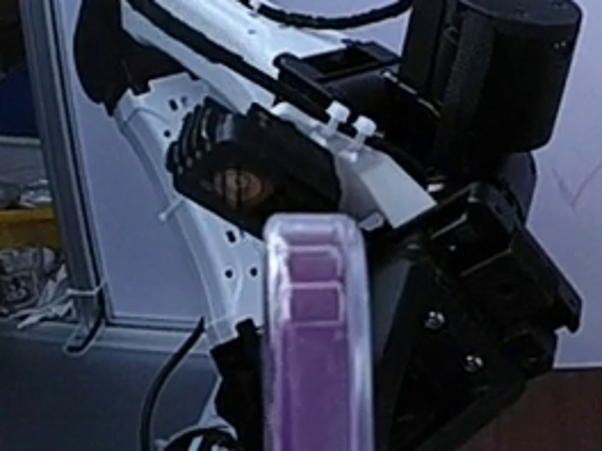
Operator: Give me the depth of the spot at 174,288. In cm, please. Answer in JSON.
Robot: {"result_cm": 80.8}
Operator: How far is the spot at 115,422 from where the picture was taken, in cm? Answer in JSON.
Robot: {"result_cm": 67.9}
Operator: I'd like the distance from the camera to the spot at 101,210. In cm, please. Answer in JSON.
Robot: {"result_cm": 78.5}
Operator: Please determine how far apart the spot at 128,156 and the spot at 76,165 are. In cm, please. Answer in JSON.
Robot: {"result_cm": 5.7}
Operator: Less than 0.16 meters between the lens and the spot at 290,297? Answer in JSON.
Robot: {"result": true}
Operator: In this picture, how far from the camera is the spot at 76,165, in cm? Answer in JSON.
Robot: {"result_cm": 76.4}
